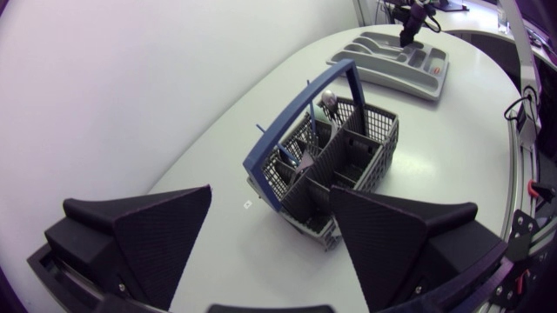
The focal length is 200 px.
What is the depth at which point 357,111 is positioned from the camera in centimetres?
30.8

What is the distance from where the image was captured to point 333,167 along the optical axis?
1.031 feet

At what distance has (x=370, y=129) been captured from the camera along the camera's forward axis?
0.336m

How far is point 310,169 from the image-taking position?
0.271 meters

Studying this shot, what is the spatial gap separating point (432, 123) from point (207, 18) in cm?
74.2

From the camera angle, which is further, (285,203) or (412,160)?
(412,160)

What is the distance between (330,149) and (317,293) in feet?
0.773

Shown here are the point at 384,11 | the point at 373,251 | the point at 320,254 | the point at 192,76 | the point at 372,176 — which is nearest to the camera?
the point at 373,251

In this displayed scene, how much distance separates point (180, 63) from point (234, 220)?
512 mm

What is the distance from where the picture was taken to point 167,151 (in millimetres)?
635

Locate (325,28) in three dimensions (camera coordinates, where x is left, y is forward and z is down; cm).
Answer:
(-30.7, 94.5, -63.8)

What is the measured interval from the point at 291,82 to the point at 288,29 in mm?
332

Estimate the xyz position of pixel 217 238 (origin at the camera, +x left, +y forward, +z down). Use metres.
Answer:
(0.116, 0.383, 0.211)

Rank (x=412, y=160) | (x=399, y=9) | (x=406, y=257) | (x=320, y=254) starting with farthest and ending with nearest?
(x=399, y=9) → (x=412, y=160) → (x=320, y=254) → (x=406, y=257)

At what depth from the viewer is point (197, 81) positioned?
0.633 meters

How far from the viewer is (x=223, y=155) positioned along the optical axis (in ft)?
1.843

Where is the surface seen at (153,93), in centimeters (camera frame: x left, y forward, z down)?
(37.6, 54.4, -15.6)

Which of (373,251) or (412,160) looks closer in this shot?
(373,251)

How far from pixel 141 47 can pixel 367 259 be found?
68.4cm

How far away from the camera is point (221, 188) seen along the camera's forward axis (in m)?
0.478

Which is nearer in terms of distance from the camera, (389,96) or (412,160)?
(412,160)

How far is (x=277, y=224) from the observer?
0.355 metres

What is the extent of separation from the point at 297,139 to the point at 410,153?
238 mm
